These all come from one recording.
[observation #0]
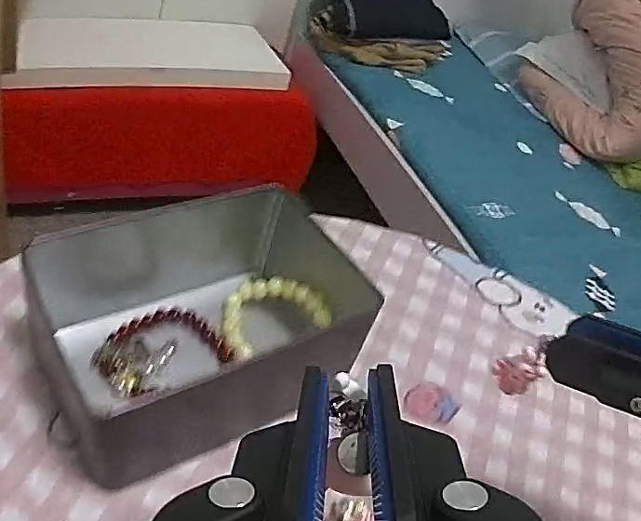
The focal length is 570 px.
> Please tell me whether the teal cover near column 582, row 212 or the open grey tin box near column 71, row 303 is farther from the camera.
the teal cover
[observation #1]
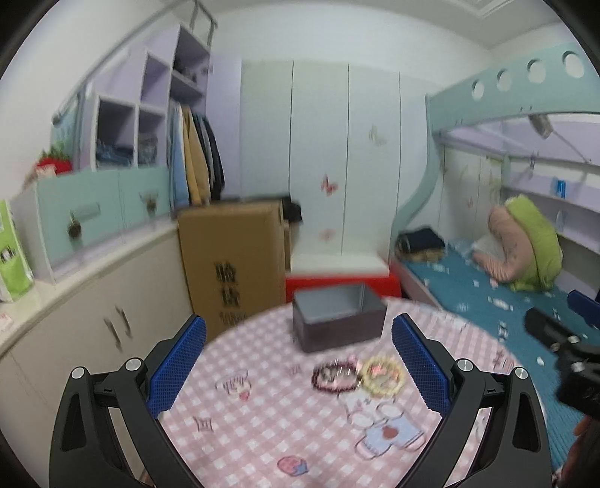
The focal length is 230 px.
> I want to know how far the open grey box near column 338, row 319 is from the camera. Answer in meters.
around 0.34 meters
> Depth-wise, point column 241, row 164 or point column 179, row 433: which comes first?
point column 179, row 433
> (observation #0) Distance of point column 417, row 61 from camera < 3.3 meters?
yep
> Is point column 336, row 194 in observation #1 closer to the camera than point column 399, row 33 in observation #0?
nope
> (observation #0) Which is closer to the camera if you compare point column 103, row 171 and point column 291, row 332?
point column 291, row 332
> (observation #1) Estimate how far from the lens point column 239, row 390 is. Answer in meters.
around 0.27 meters
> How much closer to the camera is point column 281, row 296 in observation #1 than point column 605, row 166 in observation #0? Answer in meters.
0.26 meters
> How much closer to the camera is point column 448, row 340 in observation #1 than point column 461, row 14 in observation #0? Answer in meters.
1.39 meters
